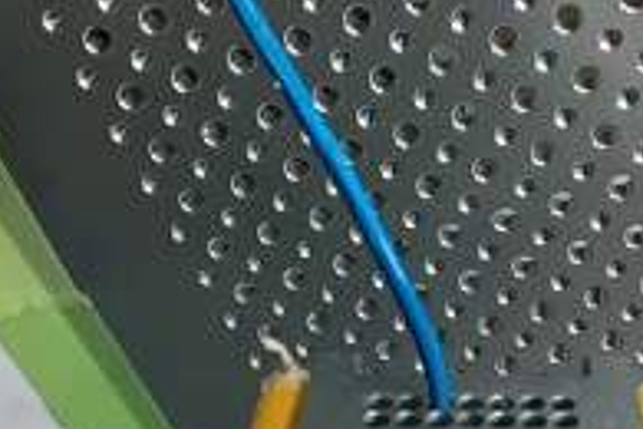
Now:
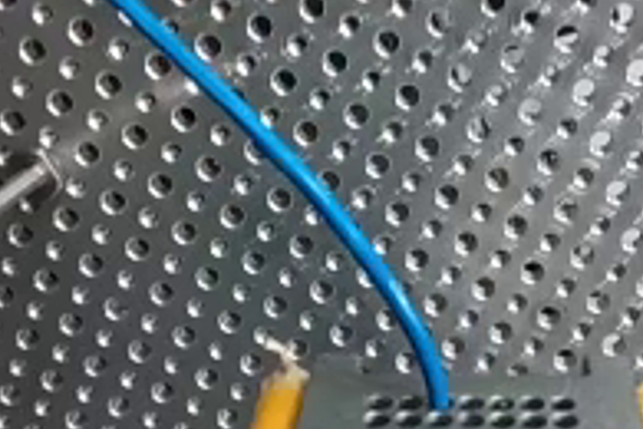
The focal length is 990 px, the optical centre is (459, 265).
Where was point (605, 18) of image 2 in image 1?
out of view
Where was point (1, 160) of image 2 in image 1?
out of view
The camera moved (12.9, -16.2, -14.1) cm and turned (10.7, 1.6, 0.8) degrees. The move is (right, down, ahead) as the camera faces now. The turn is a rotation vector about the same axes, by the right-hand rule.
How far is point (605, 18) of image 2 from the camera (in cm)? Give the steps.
Match in image 1: out of view, so can't triangulate
Depth by eye ≈ 33.4 cm
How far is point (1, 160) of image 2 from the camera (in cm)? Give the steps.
Match in image 1: out of view, so can't triangulate
Depth by eye ≈ 36.5 cm
